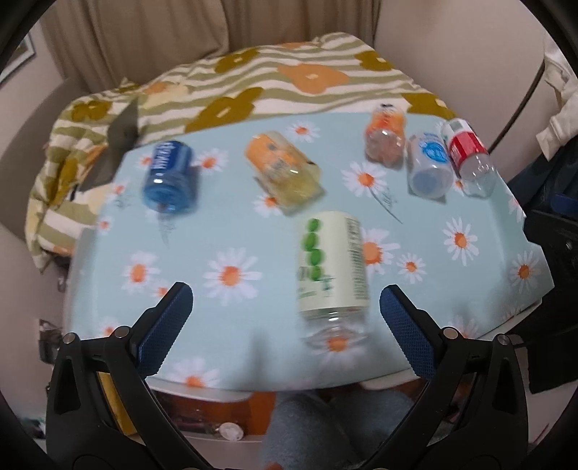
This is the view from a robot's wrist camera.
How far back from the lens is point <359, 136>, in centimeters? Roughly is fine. Around 33 cm
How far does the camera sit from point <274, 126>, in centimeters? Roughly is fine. Around 35 cm
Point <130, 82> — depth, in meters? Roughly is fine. Around 1.10 m
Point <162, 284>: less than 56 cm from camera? Yep
